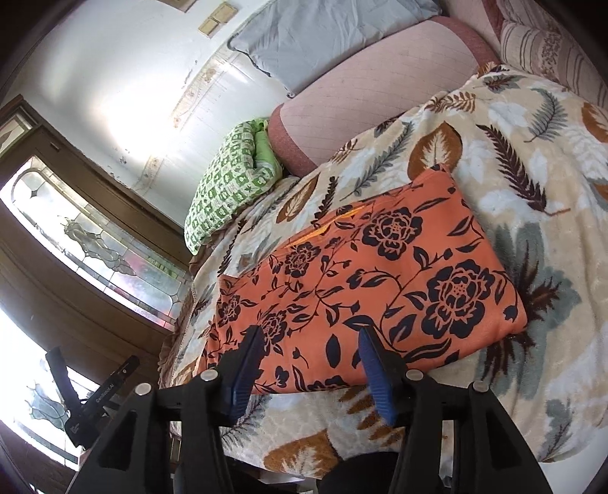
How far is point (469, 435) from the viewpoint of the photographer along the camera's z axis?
4.6 centimetres

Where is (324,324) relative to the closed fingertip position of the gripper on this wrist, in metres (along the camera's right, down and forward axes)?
(0.015, 0.024, 0.117)

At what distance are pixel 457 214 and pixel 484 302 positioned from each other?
104 mm

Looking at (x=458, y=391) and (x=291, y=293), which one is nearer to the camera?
(x=458, y=391)

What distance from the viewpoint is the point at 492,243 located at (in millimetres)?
172

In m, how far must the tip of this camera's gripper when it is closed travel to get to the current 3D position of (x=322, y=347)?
0.115

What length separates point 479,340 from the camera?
134 millimetres

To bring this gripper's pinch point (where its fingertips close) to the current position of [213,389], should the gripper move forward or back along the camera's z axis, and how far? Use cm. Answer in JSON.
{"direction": "back", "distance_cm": 6.0}

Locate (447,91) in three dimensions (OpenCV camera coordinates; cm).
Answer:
(35.1, -44.8, 38.6)

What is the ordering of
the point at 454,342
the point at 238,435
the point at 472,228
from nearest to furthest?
the point at 454,342, the point at 472,228, the point at 238,435

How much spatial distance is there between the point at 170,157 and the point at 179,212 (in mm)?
375

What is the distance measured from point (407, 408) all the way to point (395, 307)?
146 millimetres

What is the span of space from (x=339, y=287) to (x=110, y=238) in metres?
1.247

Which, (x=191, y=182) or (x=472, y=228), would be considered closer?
(x=472, y=228)

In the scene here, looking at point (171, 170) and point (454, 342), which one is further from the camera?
point (171, 170)

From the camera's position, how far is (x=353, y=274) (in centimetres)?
26.2

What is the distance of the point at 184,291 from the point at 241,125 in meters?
0.899

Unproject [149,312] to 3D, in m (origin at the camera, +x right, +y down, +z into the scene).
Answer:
(-0.798, 0.222, 0.964)

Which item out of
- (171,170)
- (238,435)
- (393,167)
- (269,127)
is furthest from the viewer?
(171,170)

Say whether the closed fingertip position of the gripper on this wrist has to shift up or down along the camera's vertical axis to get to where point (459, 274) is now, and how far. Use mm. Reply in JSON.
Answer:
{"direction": "up", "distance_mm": 30}

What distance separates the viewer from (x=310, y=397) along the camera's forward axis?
24.1 cm

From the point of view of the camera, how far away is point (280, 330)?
29.0 cm

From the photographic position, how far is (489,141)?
239 mm

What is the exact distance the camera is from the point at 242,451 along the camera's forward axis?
0.271 metres

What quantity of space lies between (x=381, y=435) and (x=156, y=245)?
4.368 feet

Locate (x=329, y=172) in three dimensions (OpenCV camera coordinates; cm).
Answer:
(5.0, -23.6, 54.6)

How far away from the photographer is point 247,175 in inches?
25.31
